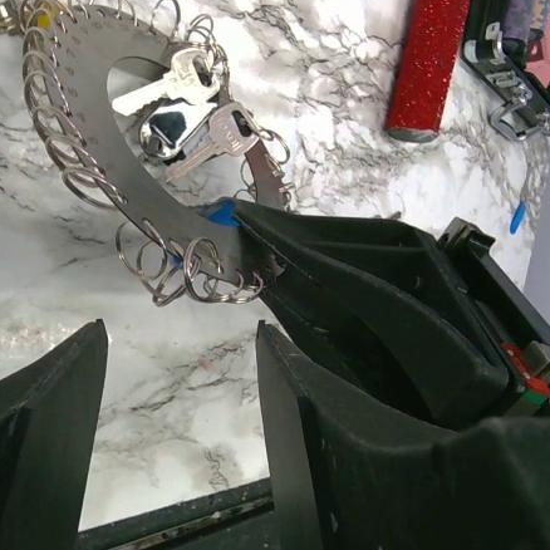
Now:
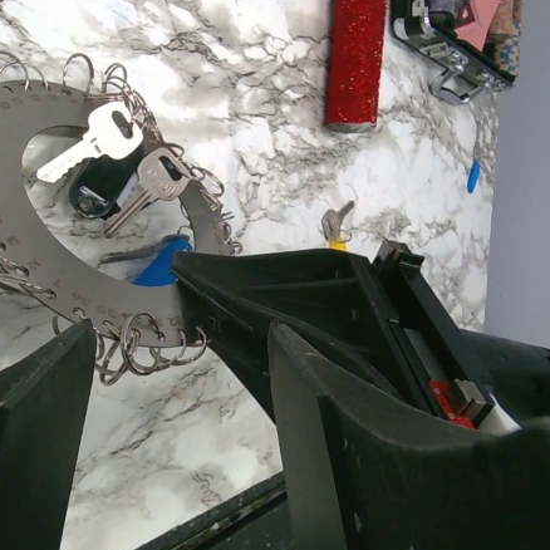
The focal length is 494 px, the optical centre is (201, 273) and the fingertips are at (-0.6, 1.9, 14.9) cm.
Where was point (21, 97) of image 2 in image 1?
[112, 23]
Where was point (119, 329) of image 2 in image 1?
[184, 249]
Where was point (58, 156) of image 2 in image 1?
[136, 89]
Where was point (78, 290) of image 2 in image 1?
[146, 206]
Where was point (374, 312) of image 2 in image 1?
[443, 277]
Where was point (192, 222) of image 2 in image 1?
[254, 183]
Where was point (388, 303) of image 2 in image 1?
[456, 275]
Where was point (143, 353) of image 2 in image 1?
[202, 281]
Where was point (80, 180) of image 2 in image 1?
[152, 120]
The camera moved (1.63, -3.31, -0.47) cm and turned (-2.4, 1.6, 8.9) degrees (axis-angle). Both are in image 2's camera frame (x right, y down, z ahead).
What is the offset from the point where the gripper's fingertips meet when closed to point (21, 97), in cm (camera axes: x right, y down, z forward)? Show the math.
In image 1: (112, 23)
Lens distortion: small
Corrected for the turn = (112, 23) rotated by (2.4, -1.6, -8.9) degrees = (55, 13)
Shift in y = 13 - 97 = -84 px
Pixels from centre = 13 - 273 = -260 px
Depth = (focal length * move down - pixels from centre * move ahead) / shift = (494 * (-3.31) - (-260) * (-0.47)) / (-84) = (-1635.14 - 122.2) / (-84) = -1757.34 / (-84) = 20.9 cm
Right of the camera = (x - centre x) * depth / focal length = (21 - 201) * 20.9 / 494 = -7.6 cm
Down from the camera = (y - centre y) * depth / focal length = (97 - 273) * 20.9 / 494 = -7.4 cm
Offset = (right, down, depth) - fingertips = (-7.6, -7.4, 20.9) - (-0.6, 1.9, 14.9) = (-7.0, -9.3, 6.0) cm
Is that point where the fingertips would close? no
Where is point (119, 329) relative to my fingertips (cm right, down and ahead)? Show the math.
In image 1: (184, 249)
Lens distortion: small
Corrected for the turn = (184, 249) rotated by (2.4, -1.6, -8.9) degrees = (165, 232)
Shift in y = 232 - 329 = -97 px
Pixels from centre = 232 - 273 = -41 px
Depth = (focal length * move down - pixels from centre * move ahead) / shift = (494 * (-3.31) - (-41) * (-0.47)) / (-97) = (-1635.14 - 19.27) / (-97) = -1654.41 / (-97) = 17.1 cm
Right of the camera = (x - centre x) * depth / focal length = (119 - 201) * 17.1 / 494 = -2.8 cm
Down from the camera = (y - centre y) * depth / focal length = (329 - 273) * 17.1 / 494 = 1.9 cm
Offset = (right, down, depth) - fingertips = (-2.8, 1.9, 17.1) - (-0.6, 1.9, 14.9) = (-2.2, 0.0, 2.2) cm
Is that point where the fingertips would close? maybe
